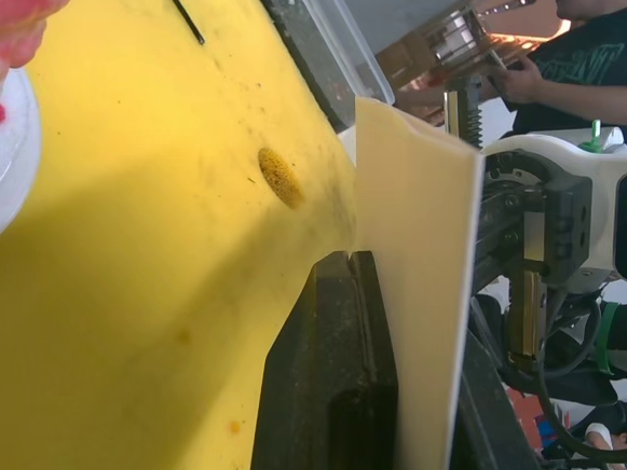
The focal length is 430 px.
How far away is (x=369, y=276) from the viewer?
75 millimetres

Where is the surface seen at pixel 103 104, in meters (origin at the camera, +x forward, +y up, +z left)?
(0.161, 0.050, 0.080)

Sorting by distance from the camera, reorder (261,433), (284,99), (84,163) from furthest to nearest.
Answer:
(284,99) > (84,163) > (261,433)

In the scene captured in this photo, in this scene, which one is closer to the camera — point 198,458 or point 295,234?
point 198,458

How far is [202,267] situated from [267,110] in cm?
14.8

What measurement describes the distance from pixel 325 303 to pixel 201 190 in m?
0.134

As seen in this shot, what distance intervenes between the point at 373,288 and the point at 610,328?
1.104ft

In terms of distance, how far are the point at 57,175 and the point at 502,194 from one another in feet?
0.500

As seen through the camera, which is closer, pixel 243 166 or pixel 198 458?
pixel 198 458

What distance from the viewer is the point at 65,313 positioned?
0.389 feet

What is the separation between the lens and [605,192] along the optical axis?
0.520ft

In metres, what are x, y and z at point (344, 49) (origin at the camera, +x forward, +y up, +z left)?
(0.456, 0.201, -0.034)

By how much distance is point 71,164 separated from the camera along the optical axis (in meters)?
0.139

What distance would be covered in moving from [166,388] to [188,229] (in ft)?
0.207

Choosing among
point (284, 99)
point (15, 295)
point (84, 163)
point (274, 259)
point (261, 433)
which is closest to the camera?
point (261, 433)

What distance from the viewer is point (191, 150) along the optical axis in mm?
196

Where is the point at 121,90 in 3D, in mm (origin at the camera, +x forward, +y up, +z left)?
(174, 59, 78)

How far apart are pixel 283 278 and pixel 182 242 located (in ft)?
0.210

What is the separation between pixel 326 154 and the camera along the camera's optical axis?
34.7 centimetres

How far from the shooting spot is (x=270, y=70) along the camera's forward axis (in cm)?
32.2

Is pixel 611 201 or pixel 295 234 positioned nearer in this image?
pixel 611 201

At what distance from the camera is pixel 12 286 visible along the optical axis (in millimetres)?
111

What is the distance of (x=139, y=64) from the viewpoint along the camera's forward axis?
0.191m
